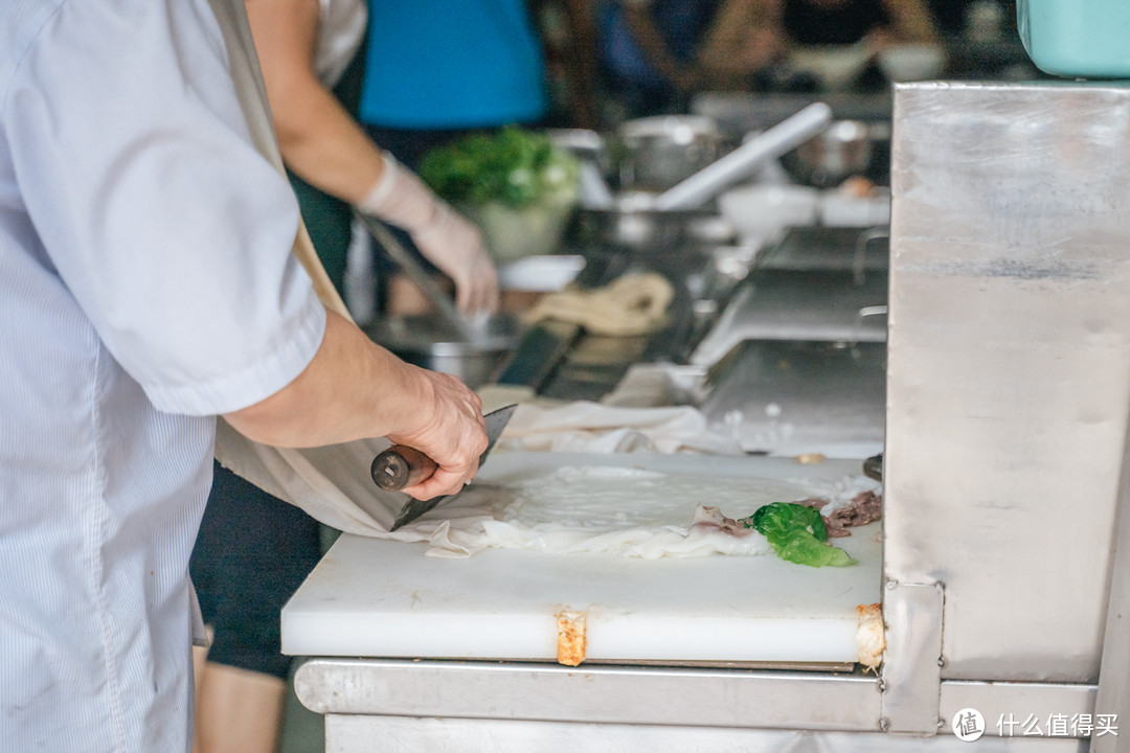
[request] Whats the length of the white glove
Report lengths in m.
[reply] 0.26 m
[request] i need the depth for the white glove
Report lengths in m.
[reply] 2.42 m
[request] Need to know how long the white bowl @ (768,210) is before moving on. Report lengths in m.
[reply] 0.21 m
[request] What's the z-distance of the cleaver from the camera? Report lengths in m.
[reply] 1.74 m
